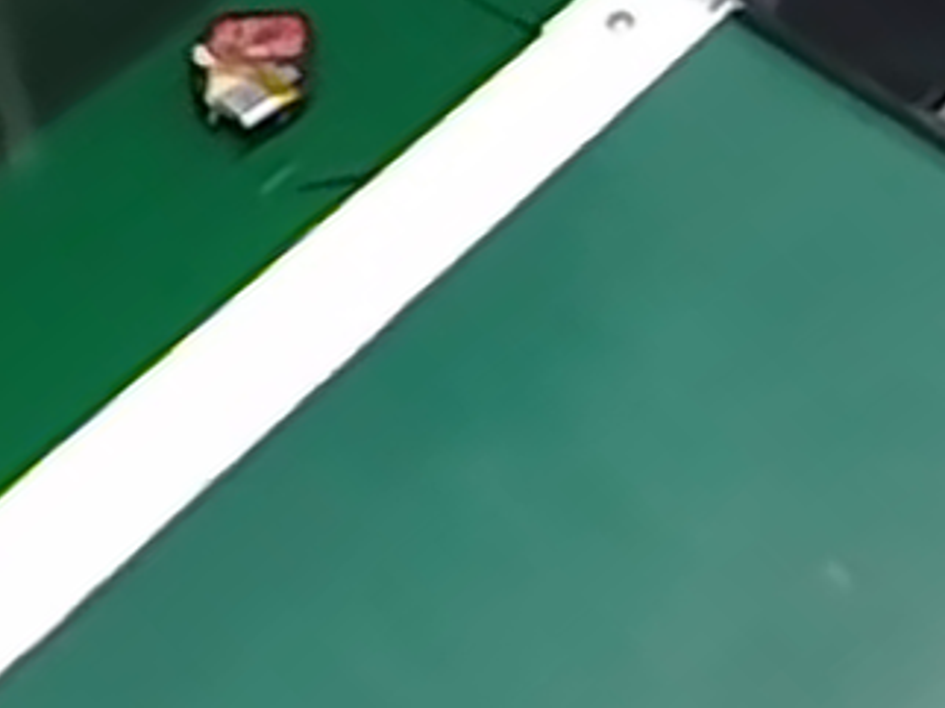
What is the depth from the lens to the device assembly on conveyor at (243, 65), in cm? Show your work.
Edge pixels: (249, 10), (249, 137)
Actual size across the view ≈ 4.2 cm
Size in the image = 137 - 10 = 127 px
Focal length ≈ 2120 px
Distance = focal length × actual size / size in the image = 2120 × 4.2 / 127 = 70.1 cm
